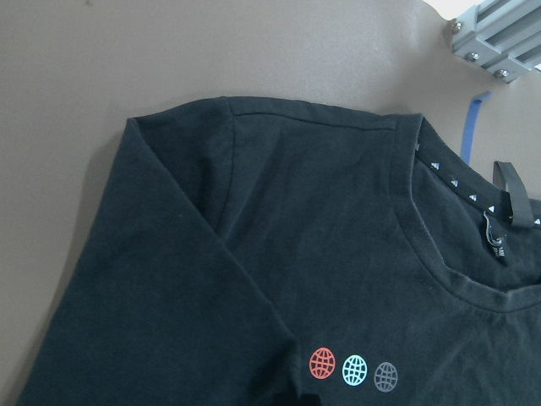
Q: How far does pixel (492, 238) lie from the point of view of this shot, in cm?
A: ~29.0 centimeters
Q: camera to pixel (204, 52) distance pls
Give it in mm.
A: ~242 millimeters
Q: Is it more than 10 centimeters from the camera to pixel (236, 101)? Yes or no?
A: Yes
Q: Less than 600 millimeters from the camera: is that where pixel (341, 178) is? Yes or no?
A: Yes
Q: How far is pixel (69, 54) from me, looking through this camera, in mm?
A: ~213 millimeters
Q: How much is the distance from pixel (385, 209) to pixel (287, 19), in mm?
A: ~144 millimeters
